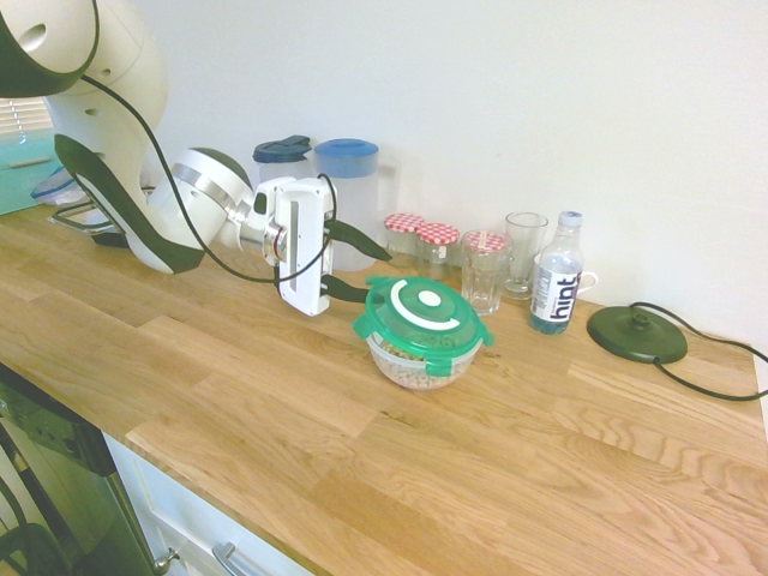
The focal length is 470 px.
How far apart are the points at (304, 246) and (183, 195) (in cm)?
16.8
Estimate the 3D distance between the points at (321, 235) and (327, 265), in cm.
6.4
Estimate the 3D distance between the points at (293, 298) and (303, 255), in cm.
8.0
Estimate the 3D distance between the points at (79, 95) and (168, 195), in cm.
20.9
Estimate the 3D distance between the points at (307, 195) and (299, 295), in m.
0.161
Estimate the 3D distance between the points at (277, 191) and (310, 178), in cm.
4.8
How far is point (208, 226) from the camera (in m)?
0.624
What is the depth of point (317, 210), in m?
0.624
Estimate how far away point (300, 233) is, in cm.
65.5
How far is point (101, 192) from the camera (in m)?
0.478
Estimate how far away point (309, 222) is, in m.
0.639
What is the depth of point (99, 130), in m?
0.428
